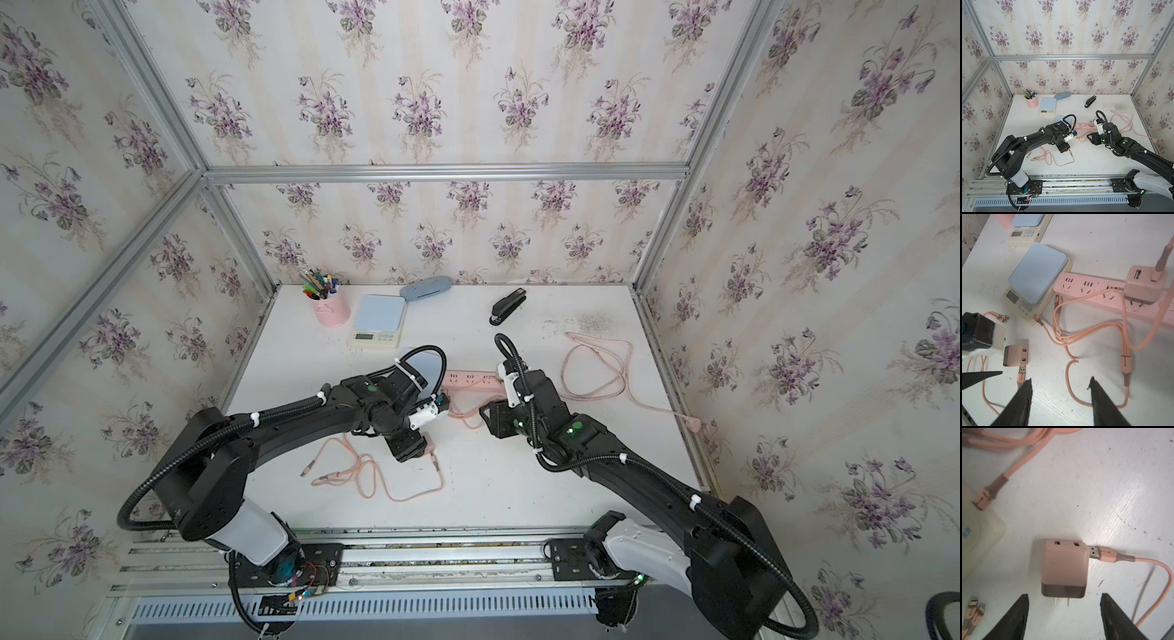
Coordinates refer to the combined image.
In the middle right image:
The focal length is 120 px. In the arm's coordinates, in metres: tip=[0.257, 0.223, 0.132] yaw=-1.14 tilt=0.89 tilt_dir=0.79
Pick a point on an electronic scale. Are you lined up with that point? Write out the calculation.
Electronic scale: pixel (1037, 274)
Spot straight below the gripper: (1089, 376)
Error right in the image ≈ -0.097 m
Error up in the image ≈ 0.202 m
Image right, in the arm's axes = (cos(yaw), sin(yaw)) = (cos(-1.14), sin(-1.14)) = (0.418, -0.909)
Image up, in the arm's axes = (-sin(yaw), cos(yaw)) = (0.909, 0.418)
Move = error right * image right + error up * image up = -0.097 * (0.418, -0.909) + 0.202 * (0.909, 0.418) = (0.143, 0.173) m
Goal = tip + move = (0.257, 0.223) + (0.143, 0.173) = (0.400, 0.396) m
Length of the move = sqrt(0.143^2 + 0.173^2) = 0.224 m
Lined up (within 0.02 m)? 0.224 >= 0.02, so no
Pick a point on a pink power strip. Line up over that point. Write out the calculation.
Pink power strip: pixel (1128, 303)
Spot straight below the gripper: (1089, 376)
Error right in the image ≈ 0.074 m
Error up in the image ≈ 0.102 m
Image right, in the arm's axes = (cos(yaw), sin(yaw)) = (cos(-1.14), sin(-1.14)) = (0.418, -0.909)
Image up, in the arm's axes = (-sin(yaw), cos(yaw)) = (0.909, 0.418)
Move = error right * image right + error up * image up = 0.074 * (0.418, -0.909) + 0.102 * (0.909, 0.418) = (0.124, -0.025) m
Goal = tip + move = (0.257, 0.223) + (0.124, -0.025) = (0.381, 0.198) m
Length of the move = sqrt(0.124^2 + (-0.025)^2) = 0.126 m
Already lined up (within 0.02 m)? 0.126 >= 0.02, so no
